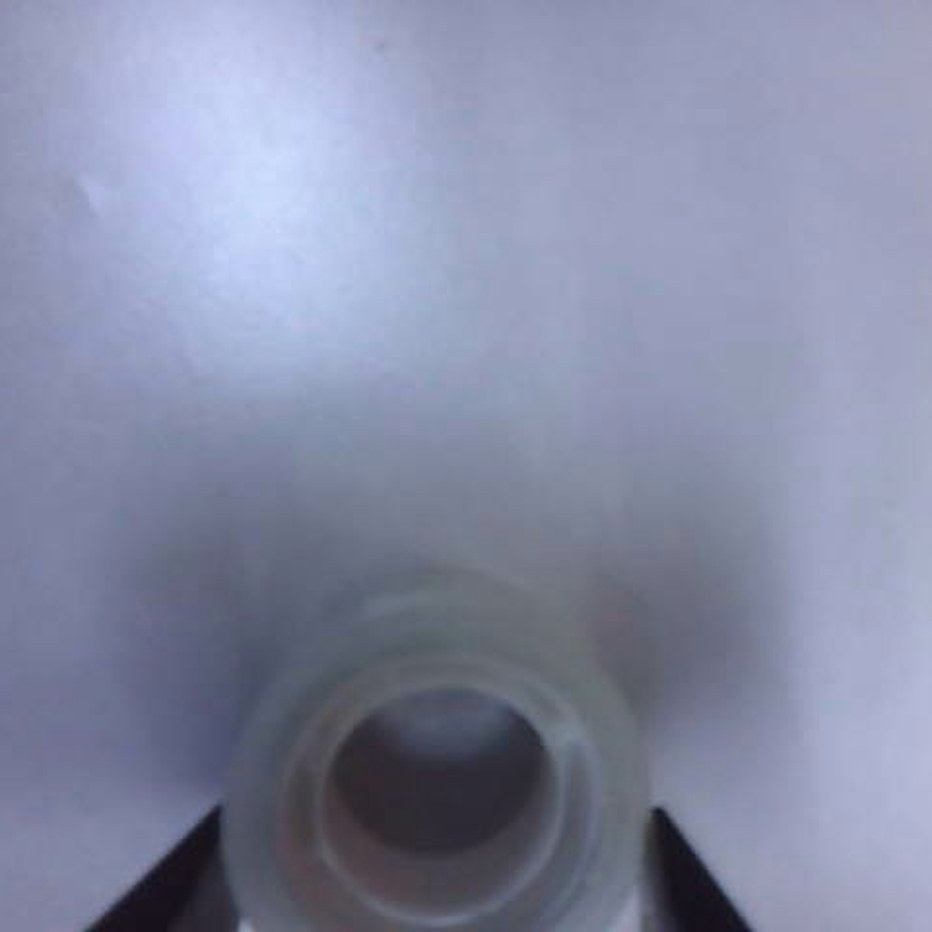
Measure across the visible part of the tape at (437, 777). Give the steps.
Actual size ≈ 5.1 cm
Edge pixels: (237, 752), (641, 752)
Size in the image = 641 − 237 = 404 px
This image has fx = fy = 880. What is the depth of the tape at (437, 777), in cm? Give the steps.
Distance = focal length × actual size ÷ size in the image = 880 × 5.1 ÷ 404 = 11.1 cm
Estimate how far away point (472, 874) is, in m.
0.105
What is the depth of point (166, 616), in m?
0.108
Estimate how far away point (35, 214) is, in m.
0.102
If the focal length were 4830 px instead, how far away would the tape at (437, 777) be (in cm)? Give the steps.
Distance = focal length × actual size ÷ size in the image = 4830 × 5.1 ÷ 404 = 61.0 cm
